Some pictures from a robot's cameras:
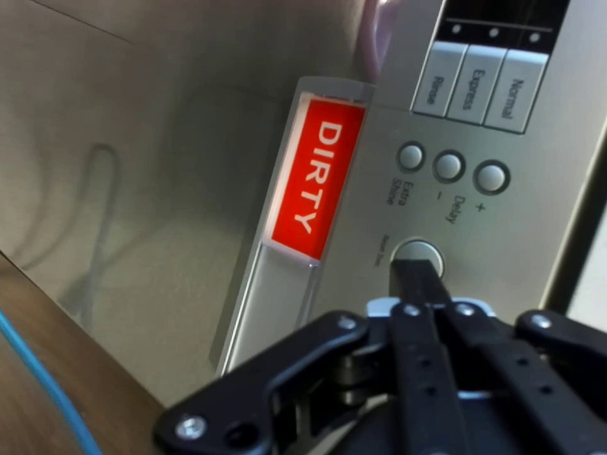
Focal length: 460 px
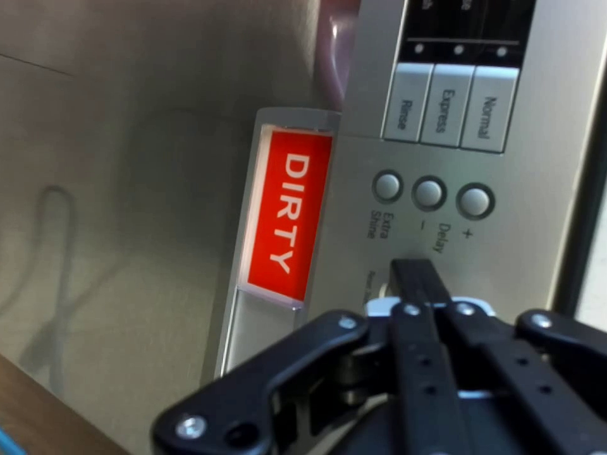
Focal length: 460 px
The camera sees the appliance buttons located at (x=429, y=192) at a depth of 17 centimeters.
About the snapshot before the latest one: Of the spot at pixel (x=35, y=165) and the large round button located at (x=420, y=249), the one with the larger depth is the spot at pixel (x=35, y=165).
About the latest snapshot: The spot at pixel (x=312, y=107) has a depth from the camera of 23 centimeters.
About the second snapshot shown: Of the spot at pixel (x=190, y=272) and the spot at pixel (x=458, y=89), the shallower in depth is the spot at pixel (x=458, y=89).
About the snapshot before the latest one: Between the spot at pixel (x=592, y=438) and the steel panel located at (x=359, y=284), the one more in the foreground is the spot at pixel (x=592, y=438).
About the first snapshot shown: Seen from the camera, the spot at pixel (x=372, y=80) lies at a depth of 23 centimeters.
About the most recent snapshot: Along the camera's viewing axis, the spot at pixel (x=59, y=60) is 37 centimeters out.
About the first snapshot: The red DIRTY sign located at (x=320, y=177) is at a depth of 24 centimeters.
